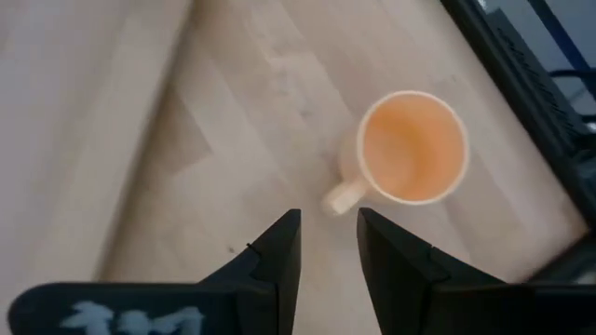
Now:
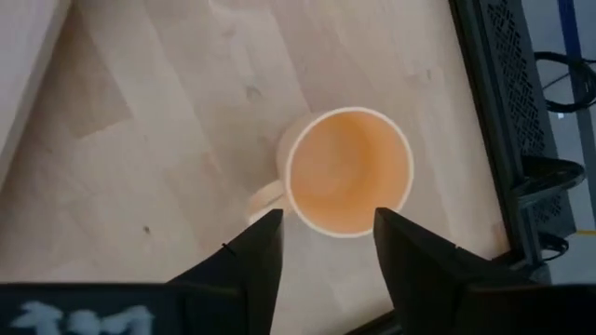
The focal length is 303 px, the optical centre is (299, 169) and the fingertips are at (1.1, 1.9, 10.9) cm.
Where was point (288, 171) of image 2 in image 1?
[361, 161]
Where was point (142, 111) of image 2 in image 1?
[220, 145]
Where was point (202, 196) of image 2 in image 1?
[276, 211]
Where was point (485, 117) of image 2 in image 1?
[518, 109]
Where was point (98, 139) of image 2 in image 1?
[187, 174]
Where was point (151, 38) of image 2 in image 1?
[223, 89]
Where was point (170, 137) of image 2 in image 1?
[244, 163]
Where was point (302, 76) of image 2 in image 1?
[346, 97]
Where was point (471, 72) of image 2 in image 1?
[493, 73]
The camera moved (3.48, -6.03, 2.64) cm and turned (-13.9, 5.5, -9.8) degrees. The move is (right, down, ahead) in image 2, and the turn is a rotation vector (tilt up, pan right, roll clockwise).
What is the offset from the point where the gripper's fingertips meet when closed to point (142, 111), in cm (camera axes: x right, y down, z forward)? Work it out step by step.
In image 1: (220, 145)
Lens distortion: small
With the camera's turn undone = (220, 145) rotated by (13.9, -5.5, 9.8) degrees = (195, 49)
Parallax in y = 49 - 111 = -62 px
Pixels from centre = 49 - 169 = -120 px
Depth = (focal length * move down - pixels from centre * move ahead) / parallax = (303 * (-6.03) - (-120) * 2.64) / (-62) = (-1827.09 - (-316.8)) / (-62) = -1510.29 / (-62) = 24.4 cm
Right of the camera = (x - centre x) * depth / focal length = (142 - 299) * 24.4 / 303 = -12.6 cm
Down from the camera = (y - centre y) * depth / focal length = (111 - 169) * 24.4 / 303 = -4.7 cm
Offset = (right, down, depth) - fingertips = (-12.6, -4.7, 24.4) - (1.1, 1.9, 10.9) = (-13.7, -6.6, 13.5) cm
Between the fingers? no
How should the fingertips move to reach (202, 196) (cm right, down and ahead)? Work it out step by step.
In image 1: (276, 211)
Lens distortion: small
With the camera's turn undone = (276, 211) rotated by (13.9, -5.5, 9.8) degrees = (246, 130)
Parallax in y = 130 - 196 = -66 px
Pixels from centre = 130 - 169 = -39 px
Depth = (focal length * move down - pixels from centre * move ahead) / parallax = (303 * (-6.03) - (-39) * 2.64) / (-66) = (-1827.09 - (-102.96)) / (-66) = -1724.13 / (-66) = 26.1 cm
Right of the camera = (x - centre x) * depth / focal length = (202 - 299) * 26.1 / 303 = -8.4 cm
Down from the camera = (y - centre y) * depth / focal length = (196 - 169) * 26.1 / 303 = 2.3 cm
Offset = (right, down, depth) - fingertips = (-8.4, 2.3, 26.1) - (1.1, 1.9, 10.9) = (-9.5, 0.4, 15.2) cm
Between the fingers? no
